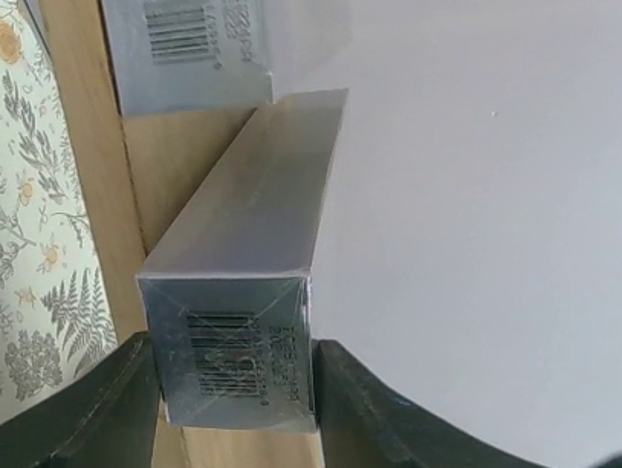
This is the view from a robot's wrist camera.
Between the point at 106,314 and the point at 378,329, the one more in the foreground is the point at 106,314.
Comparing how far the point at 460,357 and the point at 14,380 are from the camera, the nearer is the point at 14,380.
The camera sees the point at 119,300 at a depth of 6.2 inches.
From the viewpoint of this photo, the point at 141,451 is 4.4 inches away.
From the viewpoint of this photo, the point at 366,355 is 28.3 inches away.
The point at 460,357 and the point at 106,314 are 15.7 inches apart.
